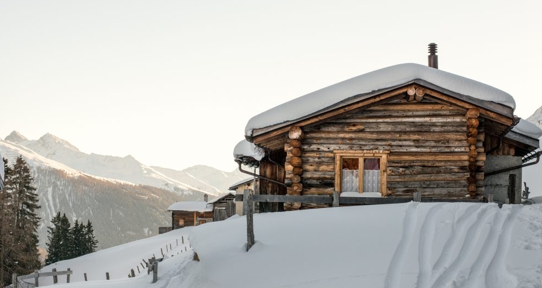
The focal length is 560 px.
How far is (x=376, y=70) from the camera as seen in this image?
15525 mm

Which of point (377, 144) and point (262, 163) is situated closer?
point (377, 144)

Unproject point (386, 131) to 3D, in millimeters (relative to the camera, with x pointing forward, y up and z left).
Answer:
(15617, 354, -3203)

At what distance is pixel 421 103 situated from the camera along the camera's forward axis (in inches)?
617

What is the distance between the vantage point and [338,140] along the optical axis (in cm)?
1573

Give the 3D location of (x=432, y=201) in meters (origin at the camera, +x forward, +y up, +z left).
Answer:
(14.93, -1.52, -4.28)

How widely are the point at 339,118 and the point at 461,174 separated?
3641 millimetres

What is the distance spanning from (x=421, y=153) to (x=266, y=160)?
6154mm

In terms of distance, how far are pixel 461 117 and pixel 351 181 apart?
11.3 feet

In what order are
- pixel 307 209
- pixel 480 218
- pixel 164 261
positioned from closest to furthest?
pixel 480 218 → pixel 307 209 → pixel 164 261

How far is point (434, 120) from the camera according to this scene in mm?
15576

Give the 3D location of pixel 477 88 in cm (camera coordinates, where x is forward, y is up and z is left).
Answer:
(1484, 145, -540)

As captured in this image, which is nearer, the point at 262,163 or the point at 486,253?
the point at 486,253

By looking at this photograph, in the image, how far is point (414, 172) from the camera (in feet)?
50.9

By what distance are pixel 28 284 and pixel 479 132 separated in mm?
29530

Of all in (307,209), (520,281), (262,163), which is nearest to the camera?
(520,281)

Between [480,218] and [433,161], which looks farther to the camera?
[433,161]

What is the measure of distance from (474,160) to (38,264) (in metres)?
35.9

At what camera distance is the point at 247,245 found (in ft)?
37.6

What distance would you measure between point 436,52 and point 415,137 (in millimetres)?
7227

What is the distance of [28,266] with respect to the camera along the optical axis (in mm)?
39021

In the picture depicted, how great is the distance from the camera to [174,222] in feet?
209

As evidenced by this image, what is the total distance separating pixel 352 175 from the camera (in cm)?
1569
